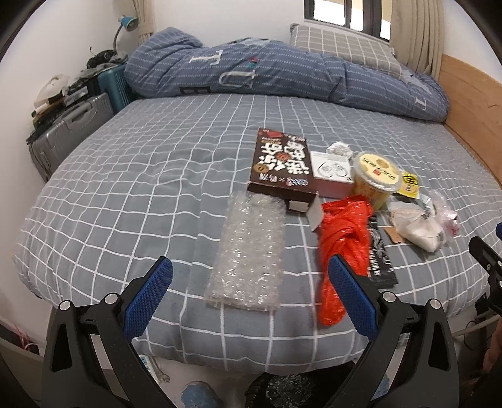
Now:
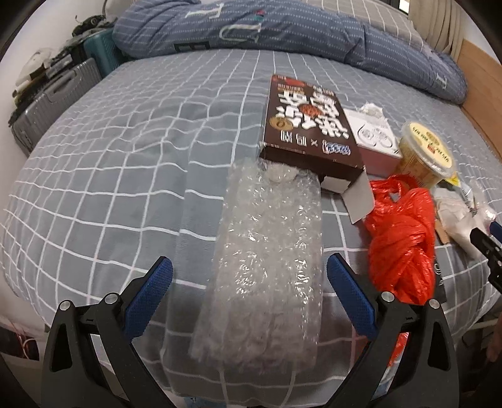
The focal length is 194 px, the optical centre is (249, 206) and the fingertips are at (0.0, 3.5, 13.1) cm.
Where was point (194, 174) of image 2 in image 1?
[205, 202]
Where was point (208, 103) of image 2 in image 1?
[212, 149]
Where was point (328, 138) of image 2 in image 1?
[292, 175]
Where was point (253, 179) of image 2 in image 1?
[242, 203]
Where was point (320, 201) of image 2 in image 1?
[285, 217]
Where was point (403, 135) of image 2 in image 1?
[354, 165]
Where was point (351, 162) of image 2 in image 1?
[307, 190]
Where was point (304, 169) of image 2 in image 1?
[275, 196]
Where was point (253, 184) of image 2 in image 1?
[242, 206]
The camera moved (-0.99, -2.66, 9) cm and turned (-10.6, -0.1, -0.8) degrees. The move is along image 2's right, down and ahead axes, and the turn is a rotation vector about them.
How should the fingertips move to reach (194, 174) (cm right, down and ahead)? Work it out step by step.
In image 1: (205, 202)
Lens distortion: small
Without the rotation = (205, 202) rotated by (10.6, 0.1, 0.8) degrees = (205, 165)
Shift in x = 205 - 194 = 11 px
Pixels from centre = 205 - 249 = -44 px
Depth = (focal length × move right - pixels from centre × move ahead) / shift = (194 × (-0.99) - (-44) × 9) / 11 = (-192.06 - (-396)) / 11 = 203.94 / 11 = 18.5 cm
Right of the camera ≈ -5.4 cm
Down from the camera ≈ -3.1 cm
From the fingertips = (right, down, depth) - fingertips = (-5.4, -3.1, 18.5) - (0.0, 3.5, 13.1) = (-5.4, -6.6, 5.4) cm
Would closing now pinch that exact spot? no
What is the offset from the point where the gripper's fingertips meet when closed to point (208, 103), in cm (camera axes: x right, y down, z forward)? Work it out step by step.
In image 1: (212, 149)
Lens distortion: too large to triangulate
Depth by eye ≈ 26.7 cm
Right of the camera ≈ -6.4 cm
Down from the camera ≈ -16.1 cm
From the fingertips = (right, down, depth) - fingertips = (-6.4, -16.1, 26.7) - (0.0, 3.5, 13.1) = (-6.4, -19.6, 13.6) cm
Would closing now pinch that exact spot? no
